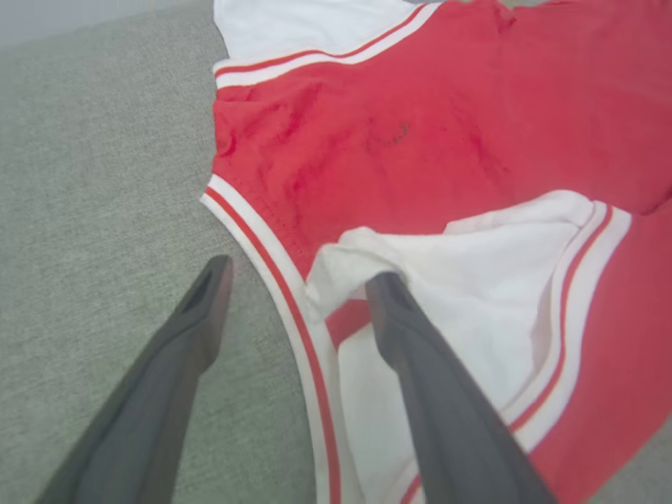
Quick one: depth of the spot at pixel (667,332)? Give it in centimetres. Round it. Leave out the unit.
16

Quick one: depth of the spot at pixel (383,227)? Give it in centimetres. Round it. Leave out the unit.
16

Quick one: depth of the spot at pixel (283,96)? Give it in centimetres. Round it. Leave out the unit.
18

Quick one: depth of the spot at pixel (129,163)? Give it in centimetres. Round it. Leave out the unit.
17

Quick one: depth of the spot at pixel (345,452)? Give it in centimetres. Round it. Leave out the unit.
13

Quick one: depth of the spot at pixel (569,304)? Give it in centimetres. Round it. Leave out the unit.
15

